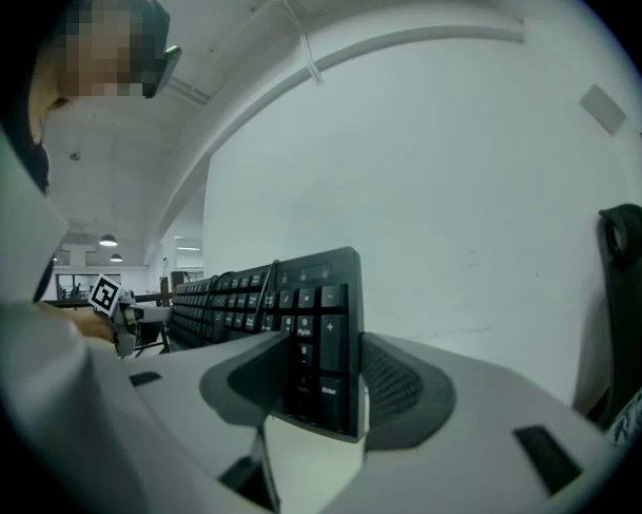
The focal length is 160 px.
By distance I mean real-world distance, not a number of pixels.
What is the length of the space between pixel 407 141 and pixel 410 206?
216mm

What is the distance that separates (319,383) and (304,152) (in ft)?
2.31

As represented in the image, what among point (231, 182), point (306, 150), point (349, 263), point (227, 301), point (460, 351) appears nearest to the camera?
point (349, 263)

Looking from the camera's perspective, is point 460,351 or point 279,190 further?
point 279,190

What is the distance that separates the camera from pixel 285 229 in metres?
0.61

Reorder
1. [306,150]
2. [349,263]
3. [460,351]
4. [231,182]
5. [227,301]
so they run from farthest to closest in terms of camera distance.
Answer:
1. [231,182]
2. [306,150]
3. [460,351]
4. [227,301]
5. [349,263]

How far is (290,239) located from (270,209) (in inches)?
7.07

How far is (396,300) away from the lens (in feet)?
1.32

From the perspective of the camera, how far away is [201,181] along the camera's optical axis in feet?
4.45

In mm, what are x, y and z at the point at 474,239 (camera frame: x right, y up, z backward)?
(390, 44, -303)

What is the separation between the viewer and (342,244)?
0.49 meters

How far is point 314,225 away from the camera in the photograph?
1.772 feet

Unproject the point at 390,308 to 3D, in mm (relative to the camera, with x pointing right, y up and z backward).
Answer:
(193, -145, -409)

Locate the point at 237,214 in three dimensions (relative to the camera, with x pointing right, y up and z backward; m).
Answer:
(-0.442, 0.221, -0.776)

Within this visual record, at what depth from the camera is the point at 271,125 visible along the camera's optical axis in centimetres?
69.1

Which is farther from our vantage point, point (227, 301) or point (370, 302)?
point (370, 302)

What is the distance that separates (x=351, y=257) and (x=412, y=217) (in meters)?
0.37

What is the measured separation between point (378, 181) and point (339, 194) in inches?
5.16

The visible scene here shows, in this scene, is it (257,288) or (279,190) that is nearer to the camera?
(257,288)

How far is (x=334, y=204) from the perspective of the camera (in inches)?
19.79

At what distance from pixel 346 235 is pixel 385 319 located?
0.27 metres

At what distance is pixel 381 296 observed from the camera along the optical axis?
1.389ft

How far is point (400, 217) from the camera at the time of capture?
15.84 inches
